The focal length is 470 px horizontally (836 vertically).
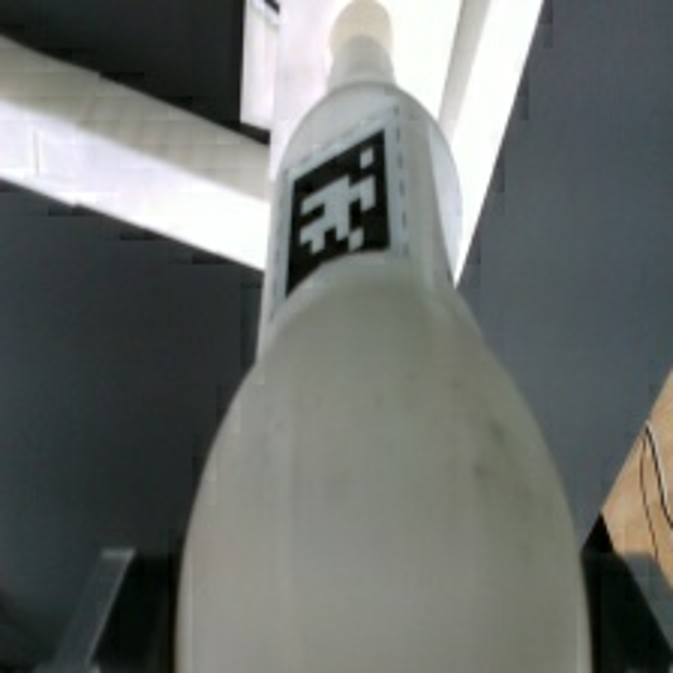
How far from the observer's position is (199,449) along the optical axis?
0.970ft

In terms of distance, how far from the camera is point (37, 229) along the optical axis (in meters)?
0.238

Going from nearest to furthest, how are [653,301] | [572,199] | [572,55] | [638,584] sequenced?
1. [638,584]
2. [572,55]
3. [572,199]
4. [653,301]

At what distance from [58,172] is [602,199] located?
0.846 feet

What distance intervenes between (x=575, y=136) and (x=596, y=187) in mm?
23

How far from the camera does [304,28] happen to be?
0.517 ft

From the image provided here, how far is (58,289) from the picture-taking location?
0.250 meters

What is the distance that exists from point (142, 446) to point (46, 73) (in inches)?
5.36

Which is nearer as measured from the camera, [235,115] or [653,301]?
[235,115]

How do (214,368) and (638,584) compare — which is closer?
(638,584)

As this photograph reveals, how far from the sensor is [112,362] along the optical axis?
26.9cm

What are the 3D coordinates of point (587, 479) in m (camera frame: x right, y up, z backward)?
(0.168, -0.057, -0.325)

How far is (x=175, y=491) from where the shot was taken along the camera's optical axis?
0.308m

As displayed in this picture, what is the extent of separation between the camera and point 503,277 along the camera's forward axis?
26.3 centimetres

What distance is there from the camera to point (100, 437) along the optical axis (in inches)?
11.34

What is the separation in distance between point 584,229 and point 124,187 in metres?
0.227

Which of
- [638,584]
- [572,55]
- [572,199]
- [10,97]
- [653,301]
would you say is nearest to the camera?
[638,584]

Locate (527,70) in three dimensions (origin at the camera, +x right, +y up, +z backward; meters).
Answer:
(0.087, 0.068, -0.222)

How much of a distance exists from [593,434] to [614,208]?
0.315ft

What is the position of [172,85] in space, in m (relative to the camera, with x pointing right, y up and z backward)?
(-0.077, 0.063, -0.216)

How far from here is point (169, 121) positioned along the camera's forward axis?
0.212 metres

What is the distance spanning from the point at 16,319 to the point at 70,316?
2.9 cm

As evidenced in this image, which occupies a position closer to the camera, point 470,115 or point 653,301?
point 470,115
